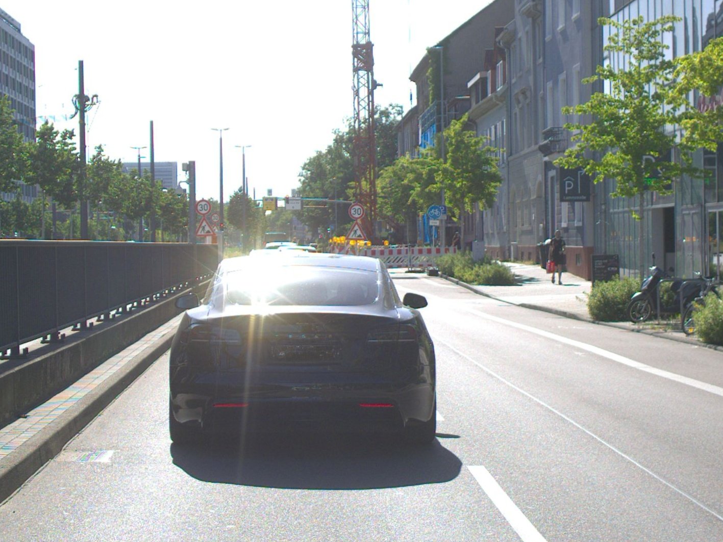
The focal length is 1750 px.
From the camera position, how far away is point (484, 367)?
72.7 ft

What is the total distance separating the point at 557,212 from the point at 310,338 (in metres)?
66.8

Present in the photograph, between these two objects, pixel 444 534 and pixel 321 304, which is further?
pixel 321 304

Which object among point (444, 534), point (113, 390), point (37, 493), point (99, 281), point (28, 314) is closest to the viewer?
point (444, 534)

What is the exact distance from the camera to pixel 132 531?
9318 mm

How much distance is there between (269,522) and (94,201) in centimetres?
6803

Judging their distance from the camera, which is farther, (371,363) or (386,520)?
(371,363)

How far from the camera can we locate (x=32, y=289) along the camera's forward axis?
1492 cm

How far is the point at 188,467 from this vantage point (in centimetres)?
1202

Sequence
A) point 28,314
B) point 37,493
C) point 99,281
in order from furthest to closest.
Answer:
1. point 99,281
2. point 28,314
3. point 37,493

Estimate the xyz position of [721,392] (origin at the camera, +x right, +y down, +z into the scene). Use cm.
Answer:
(378, 127, 1851)

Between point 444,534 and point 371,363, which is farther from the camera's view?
point 371,363

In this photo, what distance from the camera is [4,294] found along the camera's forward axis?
1353 centimetres

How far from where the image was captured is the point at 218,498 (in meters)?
10.6

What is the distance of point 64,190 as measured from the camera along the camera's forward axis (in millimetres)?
66687

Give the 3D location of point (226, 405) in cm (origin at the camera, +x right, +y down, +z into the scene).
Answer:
(-90, 90, 1169)

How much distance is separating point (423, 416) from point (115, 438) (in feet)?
10.1

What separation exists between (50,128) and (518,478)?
5658cm

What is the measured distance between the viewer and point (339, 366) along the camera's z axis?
11869mm

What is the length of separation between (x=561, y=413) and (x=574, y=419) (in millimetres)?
546

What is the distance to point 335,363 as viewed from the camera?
11.8 meters

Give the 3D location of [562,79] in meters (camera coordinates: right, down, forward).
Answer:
(8.44, -8.04, 73.94)

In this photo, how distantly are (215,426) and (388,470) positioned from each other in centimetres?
121
